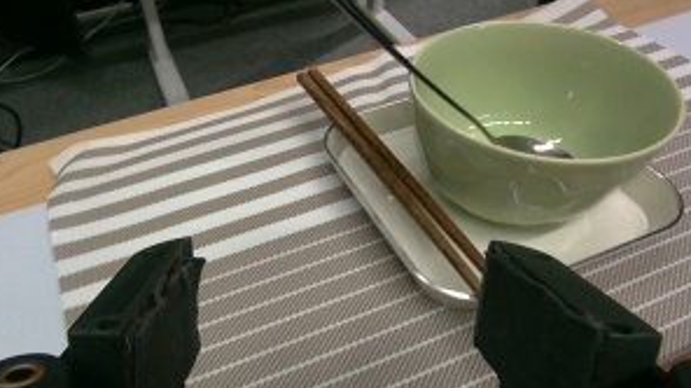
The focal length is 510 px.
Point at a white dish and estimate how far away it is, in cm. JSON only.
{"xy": [640, 209], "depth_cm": 26.7}
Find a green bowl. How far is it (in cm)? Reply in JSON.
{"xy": [552, 82], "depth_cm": 27.8}
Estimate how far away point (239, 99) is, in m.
0.39
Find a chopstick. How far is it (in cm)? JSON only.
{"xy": [435, 220], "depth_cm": 24.7}
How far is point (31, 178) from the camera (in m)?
0.35
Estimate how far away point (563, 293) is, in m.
0.08
